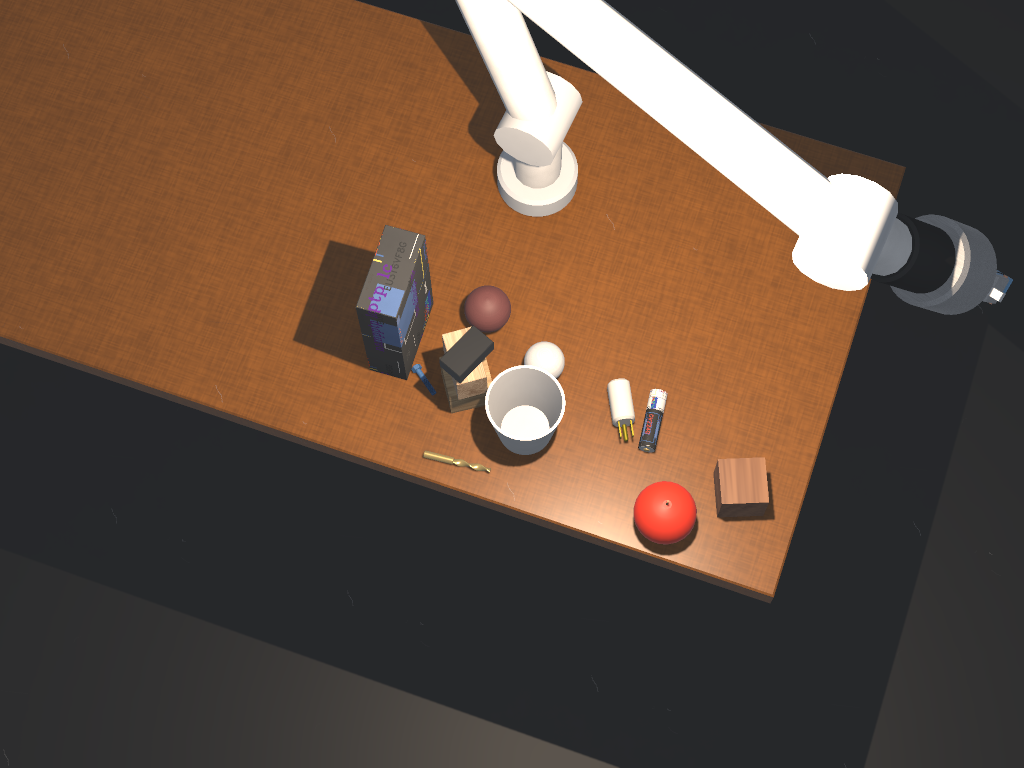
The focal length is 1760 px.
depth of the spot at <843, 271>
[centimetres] About 146 cm
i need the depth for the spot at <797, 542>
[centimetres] About 260 cm
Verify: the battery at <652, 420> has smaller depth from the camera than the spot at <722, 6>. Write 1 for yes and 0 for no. 1
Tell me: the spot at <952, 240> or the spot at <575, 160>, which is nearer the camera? The spot at <952, 240>
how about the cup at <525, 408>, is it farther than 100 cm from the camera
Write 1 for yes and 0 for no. 1
